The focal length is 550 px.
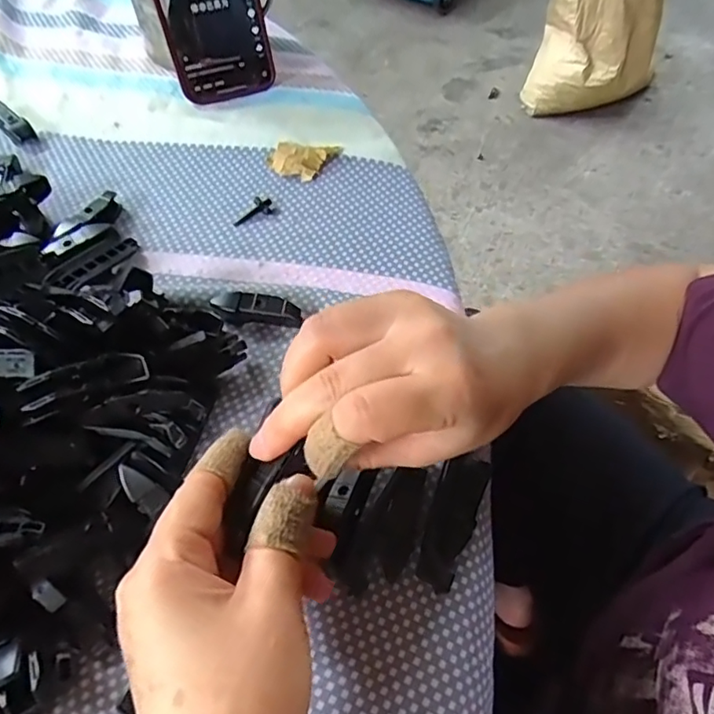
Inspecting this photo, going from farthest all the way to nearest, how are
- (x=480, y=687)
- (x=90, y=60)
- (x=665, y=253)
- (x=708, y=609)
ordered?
(x=665, y=253) > (x=90, y=60) > (x=708, y=609) > (x=480, y=687)

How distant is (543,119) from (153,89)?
156.5cm

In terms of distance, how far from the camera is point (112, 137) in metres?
0.43

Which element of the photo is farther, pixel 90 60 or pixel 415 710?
pixel 90 60

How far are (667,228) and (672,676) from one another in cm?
147.8

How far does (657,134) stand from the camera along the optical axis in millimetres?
1736

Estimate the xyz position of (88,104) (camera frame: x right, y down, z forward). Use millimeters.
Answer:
(-214, -201, 447)

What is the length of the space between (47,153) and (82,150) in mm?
24

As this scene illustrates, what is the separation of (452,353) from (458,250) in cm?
130.5

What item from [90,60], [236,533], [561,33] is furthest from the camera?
[561,33]

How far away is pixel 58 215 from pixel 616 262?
134.7 centimetres

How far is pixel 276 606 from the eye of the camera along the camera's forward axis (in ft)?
0.57

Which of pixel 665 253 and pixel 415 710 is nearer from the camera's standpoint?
pixel 415 710

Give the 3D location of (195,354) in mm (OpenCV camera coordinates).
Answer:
(-88, -1, 307)

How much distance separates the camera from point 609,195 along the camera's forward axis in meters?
1.55

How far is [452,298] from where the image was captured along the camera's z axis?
34.0cm

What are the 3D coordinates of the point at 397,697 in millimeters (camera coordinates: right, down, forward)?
(17, 141, 229)

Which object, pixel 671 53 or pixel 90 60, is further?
pixel 671 53

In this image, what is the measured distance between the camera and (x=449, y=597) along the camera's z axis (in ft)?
0.81

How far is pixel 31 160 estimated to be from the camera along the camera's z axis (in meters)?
0.42

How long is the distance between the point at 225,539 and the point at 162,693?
57mm

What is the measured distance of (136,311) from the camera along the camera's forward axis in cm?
28.3

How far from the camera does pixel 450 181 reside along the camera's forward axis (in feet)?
5.28
